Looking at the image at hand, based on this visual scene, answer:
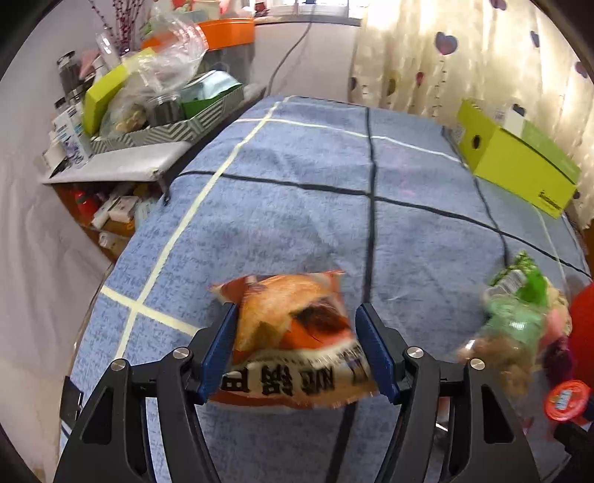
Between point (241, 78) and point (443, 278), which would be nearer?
point (443, 278)

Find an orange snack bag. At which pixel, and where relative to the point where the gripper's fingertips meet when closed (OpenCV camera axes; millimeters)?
[293,334], offset (0, 1, -40)

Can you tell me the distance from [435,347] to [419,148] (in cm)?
28.5

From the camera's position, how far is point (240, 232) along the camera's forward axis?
0.596 feet

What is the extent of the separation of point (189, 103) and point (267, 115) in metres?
0.16

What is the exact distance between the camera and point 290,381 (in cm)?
8.3

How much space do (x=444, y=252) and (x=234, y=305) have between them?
177mm

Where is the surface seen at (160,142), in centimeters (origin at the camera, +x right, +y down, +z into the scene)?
(-23.1, -18.4, 31.1)

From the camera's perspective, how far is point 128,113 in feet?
0.88

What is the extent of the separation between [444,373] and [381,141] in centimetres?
30.6

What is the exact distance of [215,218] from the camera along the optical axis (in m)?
0.19

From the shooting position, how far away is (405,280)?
15.7 centimetres

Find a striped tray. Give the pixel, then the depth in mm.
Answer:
(167, 130), 293 mm

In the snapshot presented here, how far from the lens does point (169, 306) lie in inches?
5.63

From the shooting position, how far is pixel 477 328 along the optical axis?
0.13 metres

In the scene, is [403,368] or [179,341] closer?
[403,368]

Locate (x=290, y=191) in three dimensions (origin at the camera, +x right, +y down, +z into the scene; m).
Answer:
(-0.004, -0.054, 0.211)

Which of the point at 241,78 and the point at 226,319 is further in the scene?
the point at 241,78

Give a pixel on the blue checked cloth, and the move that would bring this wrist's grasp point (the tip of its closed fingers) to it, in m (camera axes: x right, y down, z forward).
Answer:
(297, 185), offset (0.002, -0.096, 0.085)

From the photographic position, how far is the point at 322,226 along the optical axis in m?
0.19
